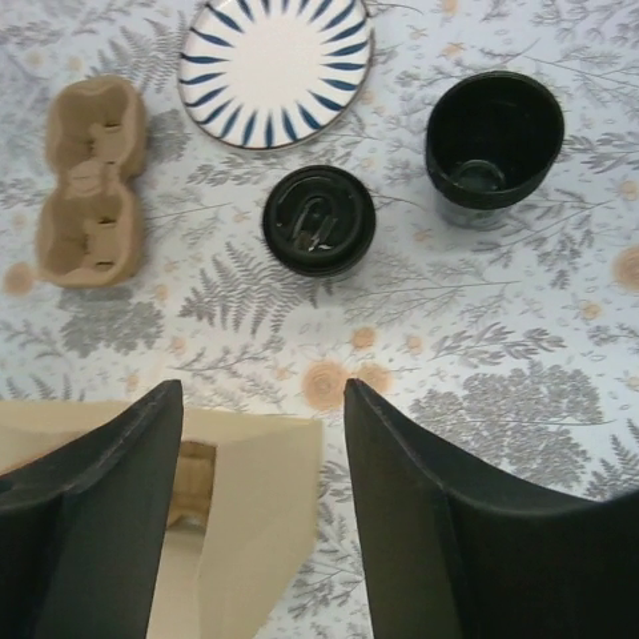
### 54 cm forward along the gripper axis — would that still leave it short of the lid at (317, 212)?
nope

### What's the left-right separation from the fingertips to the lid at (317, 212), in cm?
3.9 cm to the right

